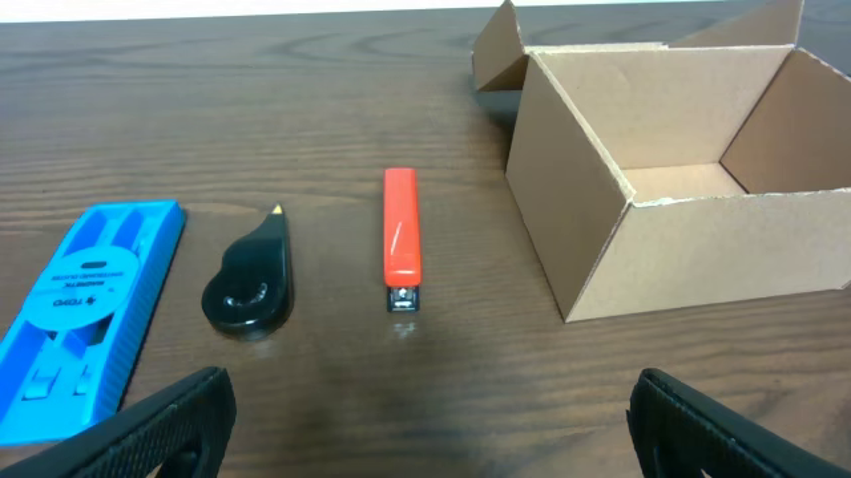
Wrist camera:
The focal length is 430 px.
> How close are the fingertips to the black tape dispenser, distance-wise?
0.167 m
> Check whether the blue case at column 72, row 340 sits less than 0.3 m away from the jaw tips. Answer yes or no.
Yes
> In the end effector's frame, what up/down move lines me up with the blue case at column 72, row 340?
Down by 0.065 m
